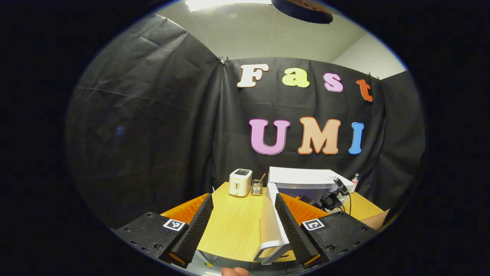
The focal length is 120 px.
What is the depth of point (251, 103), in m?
0.929
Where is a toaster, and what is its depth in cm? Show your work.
Pixel: (239, 182)
Edge pixels: (228, 181), (251, 184)
Size in the image = √((251 − 228)² + (184 − 181)²) = 23 px
True size ≈ 14.1 cm
Depth = focal length × true size / size in the image = 120 × 14.1 / 23 = 73.6 cm
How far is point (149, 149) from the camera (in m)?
0.456
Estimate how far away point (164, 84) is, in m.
0.481
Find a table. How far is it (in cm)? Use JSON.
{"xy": [233, 226], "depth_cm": 40.4}
